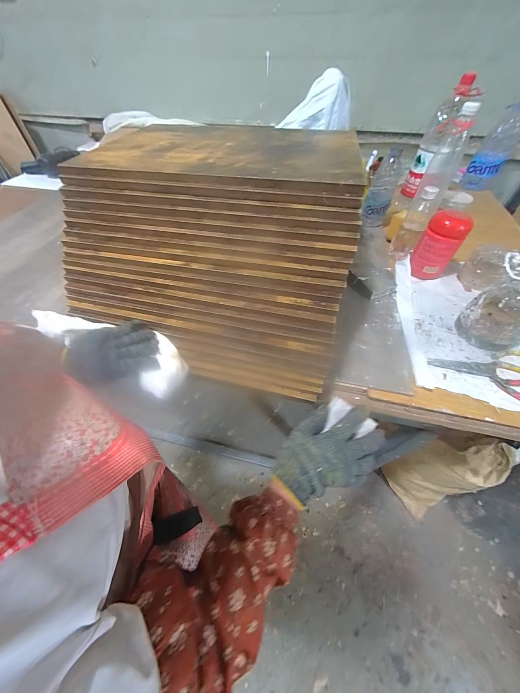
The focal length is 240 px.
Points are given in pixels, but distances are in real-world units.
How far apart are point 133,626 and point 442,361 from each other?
21.13 inches

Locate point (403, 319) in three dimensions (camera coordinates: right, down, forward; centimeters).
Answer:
(30.9, -6.1, 51.6)

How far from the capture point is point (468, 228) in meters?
0.48

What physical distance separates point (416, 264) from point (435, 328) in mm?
173

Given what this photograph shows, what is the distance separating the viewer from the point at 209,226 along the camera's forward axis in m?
0.37

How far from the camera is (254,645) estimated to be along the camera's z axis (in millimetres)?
236

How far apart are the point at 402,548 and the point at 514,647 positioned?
37.9 cm

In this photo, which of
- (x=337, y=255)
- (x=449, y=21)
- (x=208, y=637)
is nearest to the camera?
(x=208, y=637)

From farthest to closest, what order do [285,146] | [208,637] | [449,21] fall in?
[449,21]
[285,146]
[208,637]

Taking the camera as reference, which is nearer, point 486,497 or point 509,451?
point 509,451

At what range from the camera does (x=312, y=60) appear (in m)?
0.94

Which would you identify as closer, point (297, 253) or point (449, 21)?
point (297, 253)

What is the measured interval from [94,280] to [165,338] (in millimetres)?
169

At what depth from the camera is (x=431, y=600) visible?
0.84 meters

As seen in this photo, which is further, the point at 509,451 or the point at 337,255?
the point at 509,451

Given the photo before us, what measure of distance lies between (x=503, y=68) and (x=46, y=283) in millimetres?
1561

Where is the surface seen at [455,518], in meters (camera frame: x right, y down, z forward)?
(0.779, 0.681, 0.974)

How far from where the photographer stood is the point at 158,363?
411 millimetres

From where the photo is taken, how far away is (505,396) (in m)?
0.41

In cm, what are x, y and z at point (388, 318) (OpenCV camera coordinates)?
(27.1, -6.3, 50.9)

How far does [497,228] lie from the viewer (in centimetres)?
69.6

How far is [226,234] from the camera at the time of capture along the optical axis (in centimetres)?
36.7

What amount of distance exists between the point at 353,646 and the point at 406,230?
125.7cm
